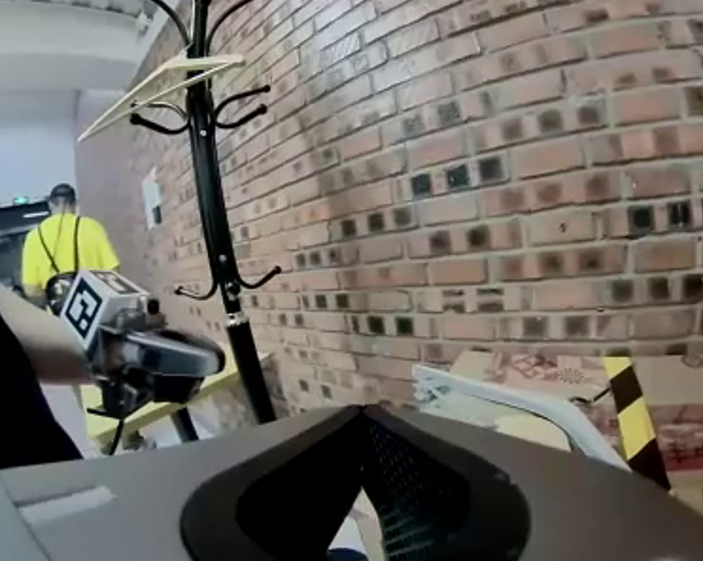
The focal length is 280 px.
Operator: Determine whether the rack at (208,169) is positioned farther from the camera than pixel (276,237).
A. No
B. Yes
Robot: A
